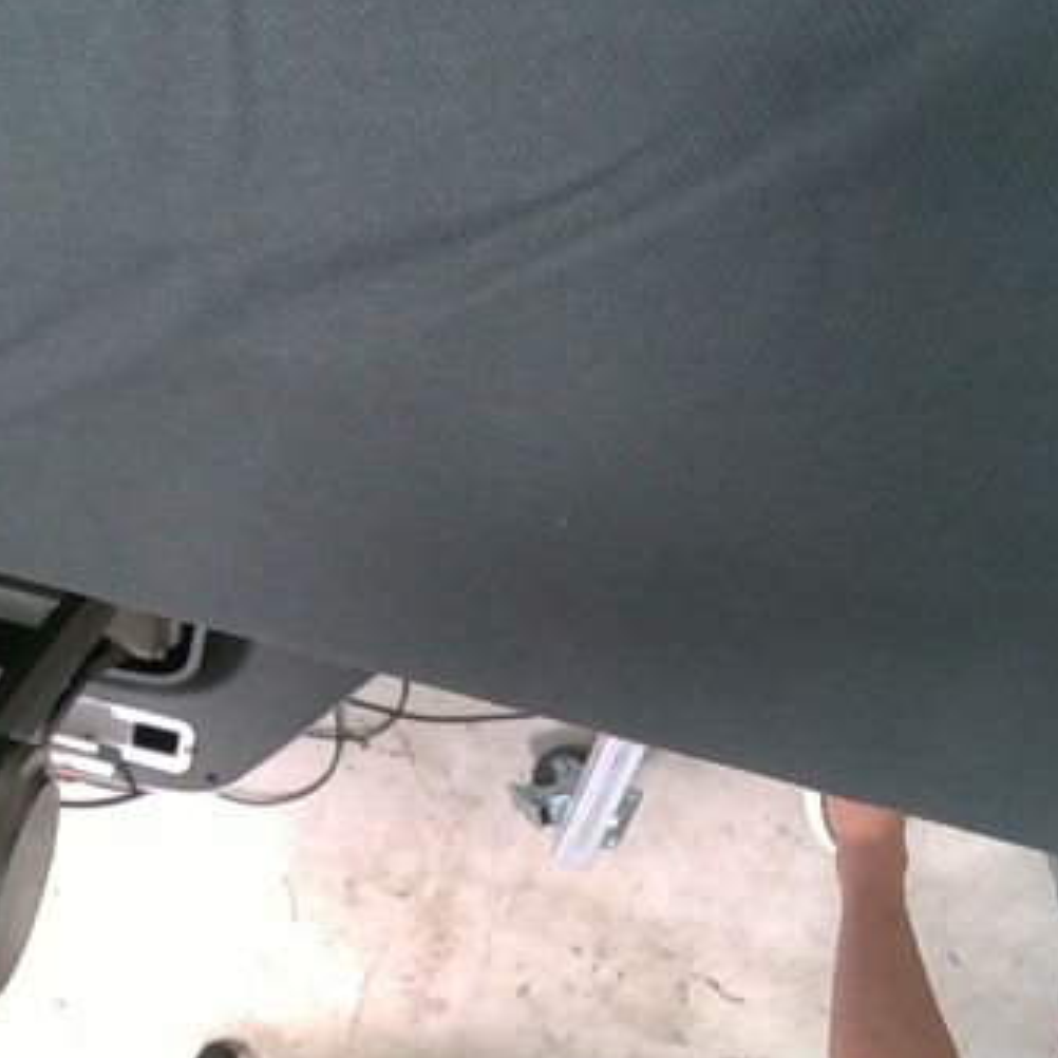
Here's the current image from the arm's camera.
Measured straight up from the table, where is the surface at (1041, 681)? 0.0 inches.
